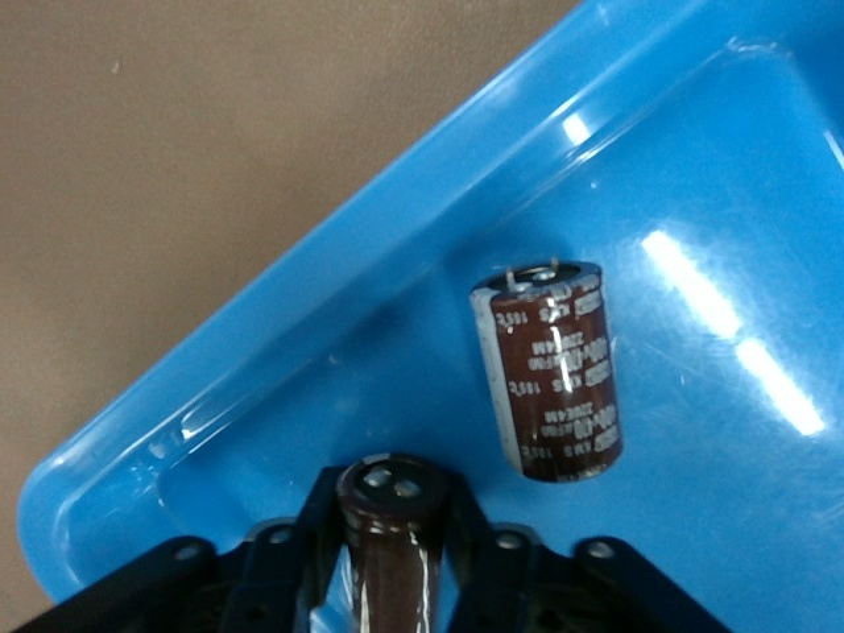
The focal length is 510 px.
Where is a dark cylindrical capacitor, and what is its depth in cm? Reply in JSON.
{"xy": [541, 317], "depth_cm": 10.6}
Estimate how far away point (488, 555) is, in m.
0.109
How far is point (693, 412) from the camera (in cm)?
13.7
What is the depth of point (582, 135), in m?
0.102
